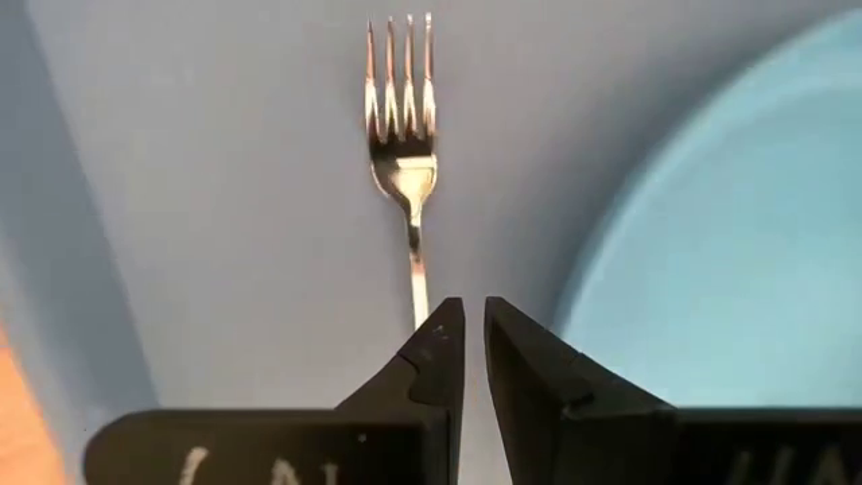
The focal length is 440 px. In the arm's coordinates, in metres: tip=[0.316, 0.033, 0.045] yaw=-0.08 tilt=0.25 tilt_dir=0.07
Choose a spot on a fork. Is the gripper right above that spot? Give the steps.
Fork: pixel (399, 147)
Going straight down, the gripper lands at: (429, 257)
Gap right in the picture ≈ -0.010 m
Gap up in the picture ≈ 0.039 m
Picture right, in the arm's axes = (cos(yaw), sin(yaw)) = (cos(-0.08), sin(-0.08)) = (0.997, -0.080)
Picture up, in the arm's axes = (-sin(yaw), cos(yaw)) = (0.080, 0.997)
Move = gap right × picture right + gap up × picture up = -0.010 × (0.997, -0.080) + 0.039 × (0.080, 0.997) = (-0.007, 0.040) m
New position = tip + move = (0.316, 0.033) + (-0.007, 0.040) = (0.309, 0.073) m
Distance to move = √((-0.007)² + 0.040²) = 0.041 m
Lined up (within 0.02 m)? 0.041 ≥ 0.02, so no
